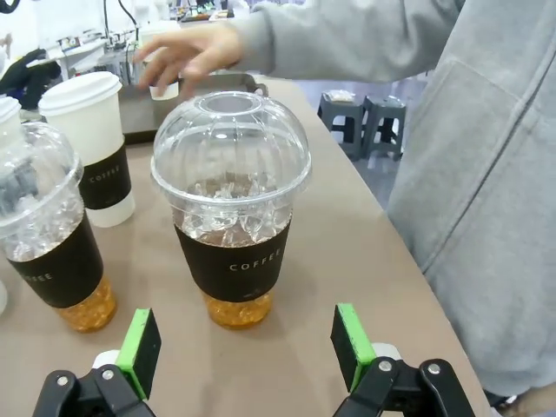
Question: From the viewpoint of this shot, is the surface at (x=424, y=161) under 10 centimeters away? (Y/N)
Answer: N

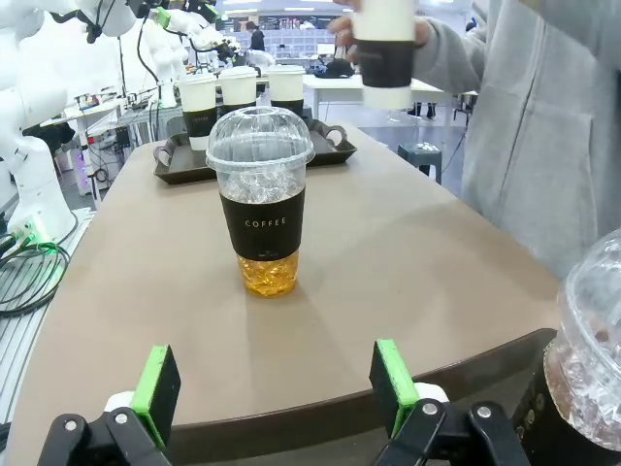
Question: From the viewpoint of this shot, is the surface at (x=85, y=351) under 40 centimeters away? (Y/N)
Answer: Y

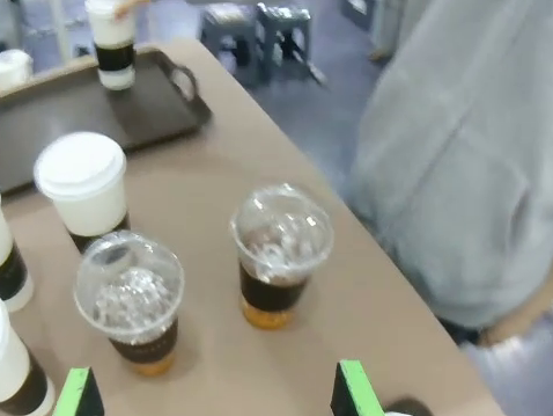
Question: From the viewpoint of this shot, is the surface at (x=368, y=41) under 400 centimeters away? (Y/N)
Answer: Y

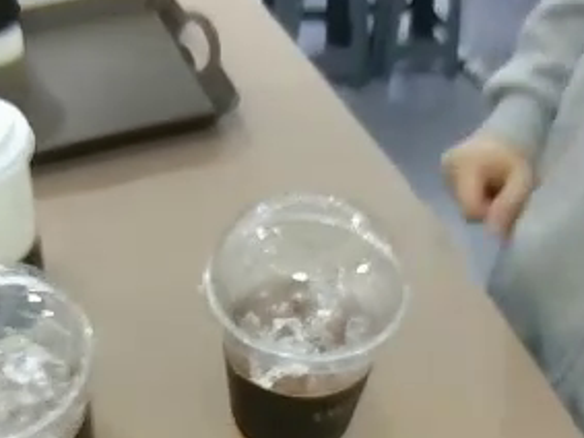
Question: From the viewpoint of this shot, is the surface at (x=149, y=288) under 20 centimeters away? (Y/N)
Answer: N

